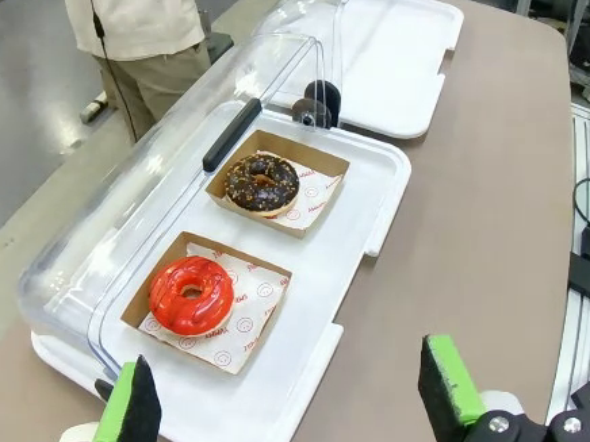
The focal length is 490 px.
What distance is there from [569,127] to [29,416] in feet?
2.88

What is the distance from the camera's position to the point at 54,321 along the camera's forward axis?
35.4cm

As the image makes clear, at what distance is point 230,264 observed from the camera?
541 mm

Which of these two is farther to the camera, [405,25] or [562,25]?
[562,25]

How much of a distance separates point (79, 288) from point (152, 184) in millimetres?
112

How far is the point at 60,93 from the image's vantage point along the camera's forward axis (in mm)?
2088

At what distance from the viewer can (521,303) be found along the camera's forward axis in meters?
0.54

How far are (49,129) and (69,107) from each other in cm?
15.4

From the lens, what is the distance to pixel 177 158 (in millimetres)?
432

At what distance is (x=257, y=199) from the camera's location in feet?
1.90

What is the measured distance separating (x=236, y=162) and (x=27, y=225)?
1303 mm

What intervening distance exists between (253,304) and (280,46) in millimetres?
293

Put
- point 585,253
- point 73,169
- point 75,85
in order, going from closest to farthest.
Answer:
point 585,253, point 73,169, point 75,85

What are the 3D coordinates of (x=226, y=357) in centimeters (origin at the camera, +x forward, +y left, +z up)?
(48.1, 6.7, -13.9)

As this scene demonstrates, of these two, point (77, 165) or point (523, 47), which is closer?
point (523, 47)

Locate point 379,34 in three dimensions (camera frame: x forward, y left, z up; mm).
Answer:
(859, -162, 344)

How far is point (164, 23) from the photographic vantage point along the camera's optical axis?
2.948 ft

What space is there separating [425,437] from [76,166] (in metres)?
1.71

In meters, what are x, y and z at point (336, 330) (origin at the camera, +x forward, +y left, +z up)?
(0.483, -0.042, -0.109)

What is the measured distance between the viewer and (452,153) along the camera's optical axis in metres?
0.68

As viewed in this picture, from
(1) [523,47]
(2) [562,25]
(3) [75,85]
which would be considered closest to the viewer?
(1) [523,47]

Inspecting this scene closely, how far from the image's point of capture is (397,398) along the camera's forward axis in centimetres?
46.8

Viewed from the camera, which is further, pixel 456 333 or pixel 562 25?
pixel 562 25
